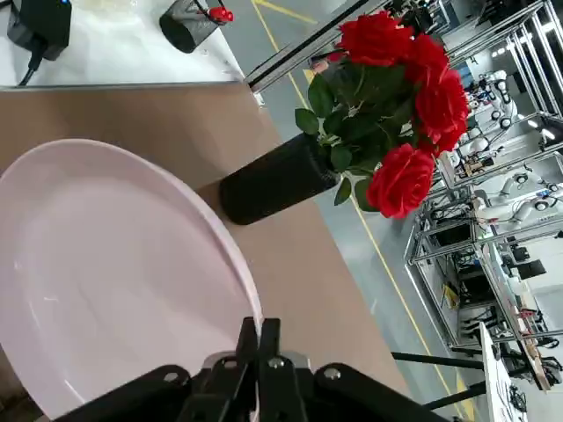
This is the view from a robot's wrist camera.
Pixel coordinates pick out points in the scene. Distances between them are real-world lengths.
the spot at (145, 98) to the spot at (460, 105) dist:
45 centimetres
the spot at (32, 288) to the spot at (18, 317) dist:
2 centimetres
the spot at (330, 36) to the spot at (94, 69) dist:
43 centimetres
